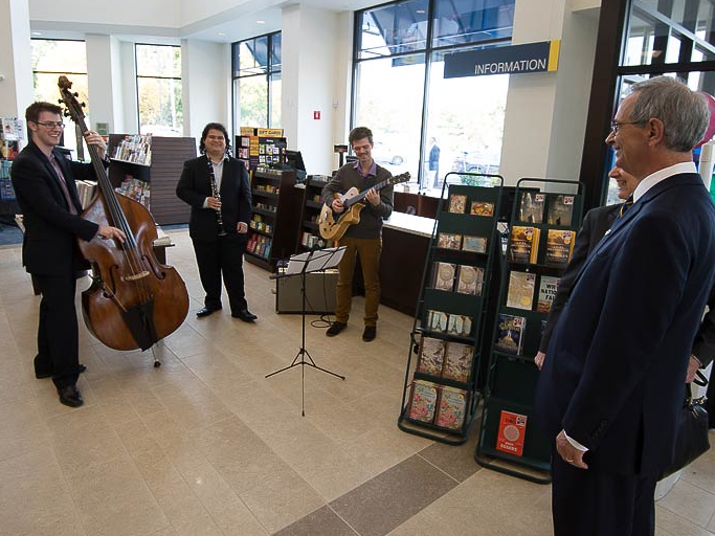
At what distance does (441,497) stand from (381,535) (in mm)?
403

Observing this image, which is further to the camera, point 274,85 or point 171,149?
point 274,85

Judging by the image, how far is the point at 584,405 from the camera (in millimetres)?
1387

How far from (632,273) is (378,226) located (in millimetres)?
3110

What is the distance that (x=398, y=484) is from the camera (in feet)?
8.62

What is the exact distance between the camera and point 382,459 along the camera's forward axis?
2825mm

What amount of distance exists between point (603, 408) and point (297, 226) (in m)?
5.08

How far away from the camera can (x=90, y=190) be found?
4.04 meters

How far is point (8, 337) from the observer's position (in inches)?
165

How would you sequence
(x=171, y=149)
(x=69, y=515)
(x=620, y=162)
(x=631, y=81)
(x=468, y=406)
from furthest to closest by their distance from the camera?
(x=171, y=149), (x=631, y=81), (x=468, y=406), (x=69, y=515), (x=620, y=162)

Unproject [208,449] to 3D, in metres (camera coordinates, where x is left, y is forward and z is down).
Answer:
(0.83, 2.85, 1.01)

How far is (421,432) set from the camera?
3.06 metres

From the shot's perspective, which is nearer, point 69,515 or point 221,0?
point 69,515

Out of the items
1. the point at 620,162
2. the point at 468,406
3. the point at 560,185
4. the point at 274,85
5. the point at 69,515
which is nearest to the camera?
the point at 620,162

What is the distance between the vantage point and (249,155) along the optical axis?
24.3 ft

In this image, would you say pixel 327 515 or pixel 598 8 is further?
pixel 598 8

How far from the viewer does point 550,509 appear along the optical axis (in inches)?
99.3

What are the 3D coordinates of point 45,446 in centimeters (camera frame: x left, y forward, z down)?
(173, 283, 98)

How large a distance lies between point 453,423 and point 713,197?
218 centimetres

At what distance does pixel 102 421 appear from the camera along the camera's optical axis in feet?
10.2

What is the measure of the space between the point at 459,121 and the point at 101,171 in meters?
6.18

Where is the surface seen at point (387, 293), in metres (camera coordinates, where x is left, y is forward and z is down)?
(-0.32, 5.27, 0.26)

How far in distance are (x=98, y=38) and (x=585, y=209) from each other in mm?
13008
